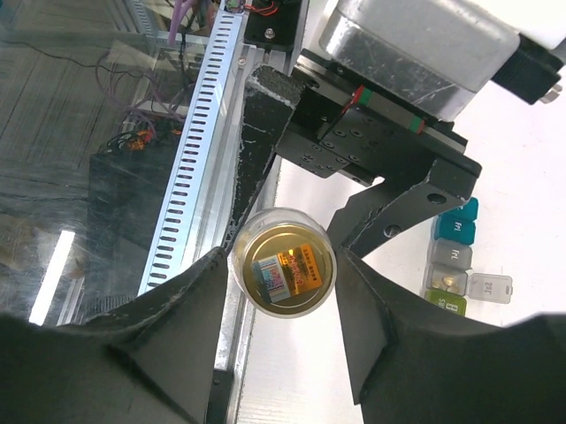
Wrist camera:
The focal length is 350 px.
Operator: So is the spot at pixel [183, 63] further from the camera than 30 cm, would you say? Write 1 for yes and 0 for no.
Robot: 1
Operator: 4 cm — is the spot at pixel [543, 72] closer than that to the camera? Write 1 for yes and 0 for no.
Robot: 0
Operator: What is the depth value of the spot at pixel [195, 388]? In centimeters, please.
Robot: About 9.4 cm.
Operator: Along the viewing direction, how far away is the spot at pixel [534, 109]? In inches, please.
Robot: It's roughly 18.0 in from the lens.
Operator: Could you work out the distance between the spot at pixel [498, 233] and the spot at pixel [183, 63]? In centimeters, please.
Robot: That's roughly 45.3 cm.
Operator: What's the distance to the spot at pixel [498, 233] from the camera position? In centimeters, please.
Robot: It's 40.0 cm away.
